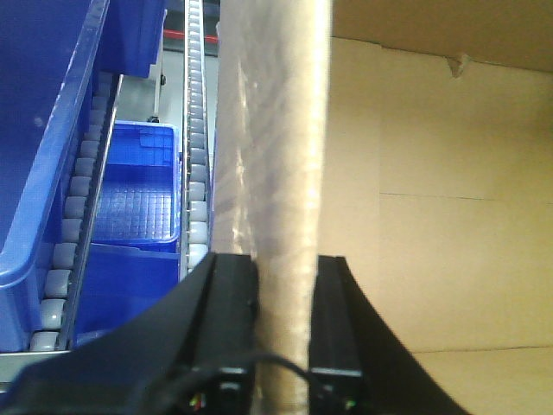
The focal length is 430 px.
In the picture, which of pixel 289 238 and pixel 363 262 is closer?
pixel 289 238

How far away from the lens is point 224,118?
0.609 ft

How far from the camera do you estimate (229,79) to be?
0.183 m

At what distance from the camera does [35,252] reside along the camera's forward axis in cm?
32.6

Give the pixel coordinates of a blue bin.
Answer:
(134,191)

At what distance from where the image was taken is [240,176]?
0.141 metres

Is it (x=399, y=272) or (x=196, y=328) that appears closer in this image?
(x=196, y=328)

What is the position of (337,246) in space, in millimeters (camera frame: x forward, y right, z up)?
(333, 56, -46)

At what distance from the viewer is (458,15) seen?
31.4 cm

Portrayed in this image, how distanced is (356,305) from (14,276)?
0.299m

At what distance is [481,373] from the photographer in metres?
0.324

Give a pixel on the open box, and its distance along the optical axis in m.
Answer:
(432,217), 0.362 m

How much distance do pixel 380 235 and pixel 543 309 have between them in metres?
0.167

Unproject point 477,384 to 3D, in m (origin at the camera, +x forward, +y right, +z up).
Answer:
(0.307, 0.151, -0.141)

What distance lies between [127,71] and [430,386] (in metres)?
0.715

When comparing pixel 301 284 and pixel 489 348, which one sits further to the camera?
pixel 489 348

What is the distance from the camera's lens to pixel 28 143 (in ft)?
1.628

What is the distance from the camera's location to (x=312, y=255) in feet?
0.291

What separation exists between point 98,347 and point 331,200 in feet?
0.930
